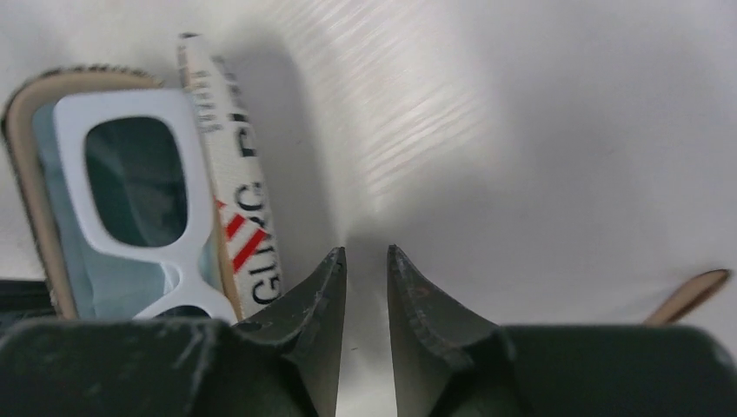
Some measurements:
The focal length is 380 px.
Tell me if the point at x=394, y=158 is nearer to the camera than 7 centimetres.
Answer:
No.
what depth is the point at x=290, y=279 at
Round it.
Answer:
Around 17 centimetres.
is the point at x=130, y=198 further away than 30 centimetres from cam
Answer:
No.
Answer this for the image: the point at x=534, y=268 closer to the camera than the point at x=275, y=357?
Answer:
No.
